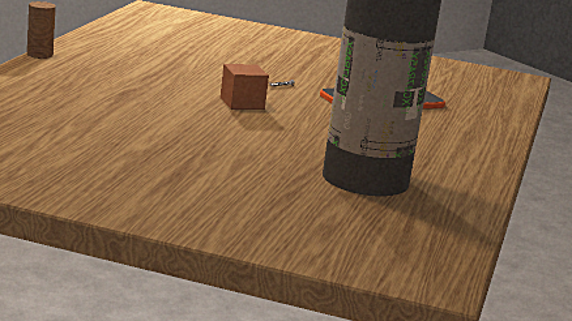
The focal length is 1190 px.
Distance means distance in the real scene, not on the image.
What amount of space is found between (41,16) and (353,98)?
481mm

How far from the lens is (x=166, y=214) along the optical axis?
1051 millimetres

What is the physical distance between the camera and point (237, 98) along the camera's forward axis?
1.35 metres

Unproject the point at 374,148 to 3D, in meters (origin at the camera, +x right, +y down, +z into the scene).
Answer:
(0.084, -0.012, 1.137)

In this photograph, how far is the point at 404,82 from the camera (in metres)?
1.12

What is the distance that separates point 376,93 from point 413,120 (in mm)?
51

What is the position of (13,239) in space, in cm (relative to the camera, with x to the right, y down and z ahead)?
(-66.3, 19.2, 287.3)

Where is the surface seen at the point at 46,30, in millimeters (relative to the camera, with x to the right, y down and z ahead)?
(-290, -158, 1437)

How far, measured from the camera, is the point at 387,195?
1158 mm

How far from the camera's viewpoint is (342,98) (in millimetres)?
1140

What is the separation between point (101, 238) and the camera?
101.1 cm

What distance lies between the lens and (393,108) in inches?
44.28

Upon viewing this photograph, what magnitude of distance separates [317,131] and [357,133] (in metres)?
0.18

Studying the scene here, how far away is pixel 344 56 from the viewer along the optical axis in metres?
1.13

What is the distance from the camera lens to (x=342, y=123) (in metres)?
1.15
